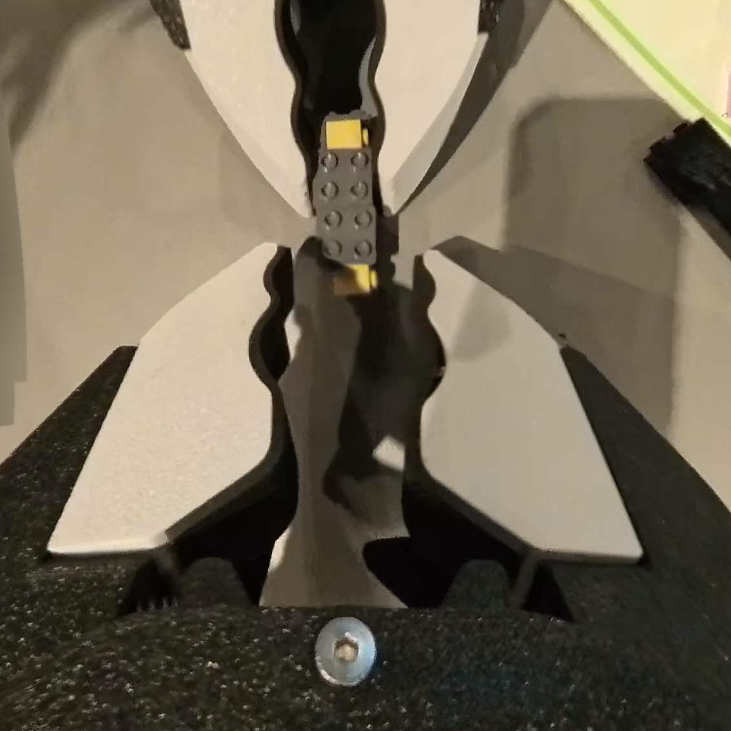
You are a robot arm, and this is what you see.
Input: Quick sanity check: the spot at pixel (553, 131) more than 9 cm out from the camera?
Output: yes
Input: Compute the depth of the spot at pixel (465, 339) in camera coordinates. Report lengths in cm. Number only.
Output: 9.6
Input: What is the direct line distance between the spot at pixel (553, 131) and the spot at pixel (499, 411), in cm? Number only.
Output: 10.7
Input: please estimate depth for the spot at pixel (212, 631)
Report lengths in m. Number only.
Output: 0.055
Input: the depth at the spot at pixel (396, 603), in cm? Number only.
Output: 16.5
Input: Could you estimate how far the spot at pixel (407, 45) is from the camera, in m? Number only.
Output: 0.109
